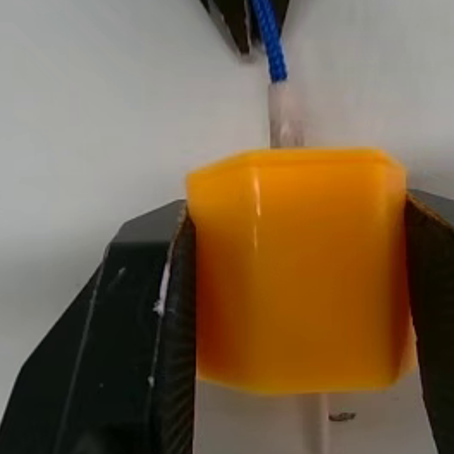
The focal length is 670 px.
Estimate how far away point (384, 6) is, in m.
0.115
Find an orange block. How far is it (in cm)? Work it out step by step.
Pixel: (300, 234)
Opposite edges: (294, 150), (307, 391)
Apparent size = √((307 − 294)² + (391 − 150)²) = 241 px
True size ≈ 3.1 cm
Distance = focal length × true size / apparent size = 670 × 3.1 / 241 = 8.6 cm
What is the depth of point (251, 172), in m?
0.087
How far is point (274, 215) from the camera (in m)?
0.086
